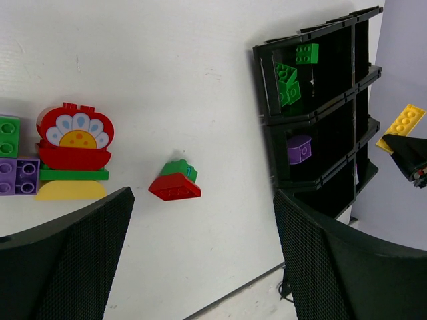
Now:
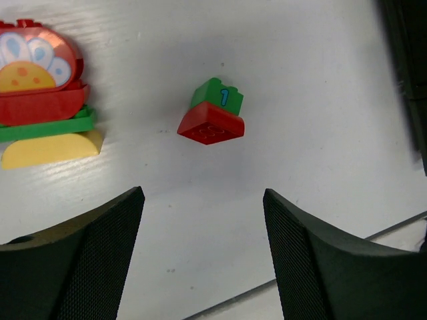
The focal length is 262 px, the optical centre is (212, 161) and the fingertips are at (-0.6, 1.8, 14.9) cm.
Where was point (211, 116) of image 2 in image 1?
[184, 183]
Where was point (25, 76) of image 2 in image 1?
[80, 139]
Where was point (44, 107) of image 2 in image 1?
[84, 160]
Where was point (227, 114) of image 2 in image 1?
[191, 182]
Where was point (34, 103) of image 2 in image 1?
[79, 156]
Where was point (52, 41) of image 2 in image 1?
[105, 122]
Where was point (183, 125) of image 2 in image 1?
[155, 185]
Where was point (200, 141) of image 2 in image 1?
[162, 197]
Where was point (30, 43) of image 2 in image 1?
[91, 121]
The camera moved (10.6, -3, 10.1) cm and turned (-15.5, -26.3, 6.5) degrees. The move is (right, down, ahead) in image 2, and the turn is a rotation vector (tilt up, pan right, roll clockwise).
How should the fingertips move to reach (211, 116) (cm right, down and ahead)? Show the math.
Match in image 1: (184, 183)
Lens distortion: small
Without the rotation = (184, 183) rotated by (15.5, 26.3, -6.5) degrees = (308, 105)
Parallax in x = 308 - 211 = 97 px
Pixels from centre = 308 - 212 = 96 px
Depth = (focal length × move right - pixels from centre × move ahead) / parallax = (262 × 10.6 - 96 × 10.1) / 97 = (2777.2 - 969.6) / 97 = 1807.6 / 97 = 18.6 cm
Right of the camera = (x - centre x) × depth / focal length = (211 - 212) × 18.6 / 262 = -0.1 cm
Down from the camera = (y - centre y) × depth / focal length = (116 - 161) × 18.6 / 262 = -3.2 cm
From the fingertips = (right, down, depth) - fingertips = (-0.1, -3.2, 18.6) - (-0.6, 1.8, 14.9) = (0.5, -5.0, 3.7) cm
Between the fingers? no
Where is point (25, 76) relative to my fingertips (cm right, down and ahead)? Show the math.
Match in image 1: (80, 139)
Lens distortion: small
Without the rotation = (80, 139) rotated by (15.5, 26.3, -6.5) degrees = (202, 78)
Parallax in x = 202 - 25 = 177 px
Pixels from centre = 202 - 212 = -10 px
Depth = (focal length × move right - pixels from centre × move ahead) / parallax = (262 × 10.6 - (-10) × 10.1) / 177 = (2777.2 - (-101)) / 177 = 2878.2 / 177 = 16.3 cm
Right of the camera ≈ -11.8 cm
Down from the camera ≈ -5.4 cm
From the fingertips = (right, down, depth) - fingertips = (-11.8, -5.4, 16.3) - (-0.6, 1.8, 14.9) = (-11.2, -7.2, 1.4) cm
Between the fingers? no
